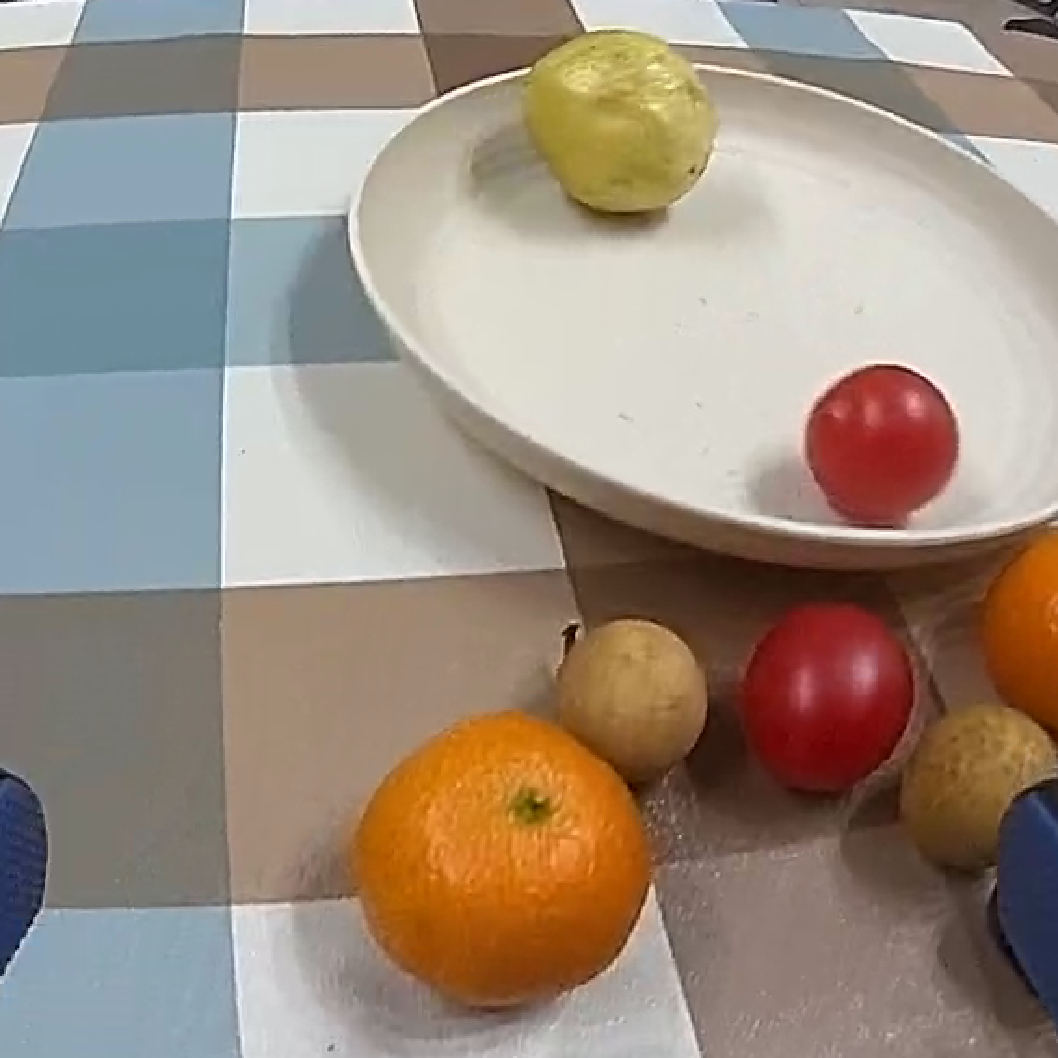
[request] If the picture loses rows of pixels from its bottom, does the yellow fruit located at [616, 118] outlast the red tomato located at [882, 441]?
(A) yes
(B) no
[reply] A
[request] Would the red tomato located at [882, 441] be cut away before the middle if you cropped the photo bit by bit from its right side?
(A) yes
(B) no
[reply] A
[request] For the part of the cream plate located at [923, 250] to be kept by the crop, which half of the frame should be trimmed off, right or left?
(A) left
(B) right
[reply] A
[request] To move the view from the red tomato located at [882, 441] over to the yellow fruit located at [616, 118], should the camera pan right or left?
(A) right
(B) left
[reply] B
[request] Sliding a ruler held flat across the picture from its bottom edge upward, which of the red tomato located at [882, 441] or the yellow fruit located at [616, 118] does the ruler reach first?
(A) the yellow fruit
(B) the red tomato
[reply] B
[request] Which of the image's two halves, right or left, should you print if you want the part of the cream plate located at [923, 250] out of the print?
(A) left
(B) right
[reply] A
